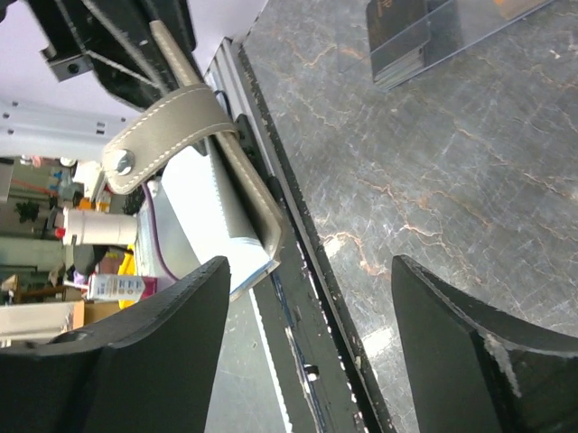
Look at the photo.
What is the depth value of the spot at x=300, y=161?
A: 51.9cm B: 85.4cm
A

Which of the spot at x=453, y=339 or the spot at x=292, y=363 is the shorter distance from the camera?
A: the spot at x=453, y=339 B: the spot at x=292, y=363
A

The spot at x=377, y=167 is how far from the camera?
A: 59.6cm B: 27.7cm C: 87.5cm D: 40.6cm
D

From the viewpoint of this shot, is the spot at x=212, y=203 under 30cm away?
A: Yes B: No
A

How far is the spot at x=300, y=161 to the spot at x=493, y=172?
A: 6.0cm B: 55.7cm C: 12.6cm D: 26.4cm
D

Find the depth of the spot at x=493, y=172.
A: 122.8cm B: 61.0cm C: 30.3cm D: 247.0cm
C

How much distance lies between the spot at x=438, y=236 and the spot at x=212, y=203, point to point?
A: 23.3cm B: 10.6cm
A

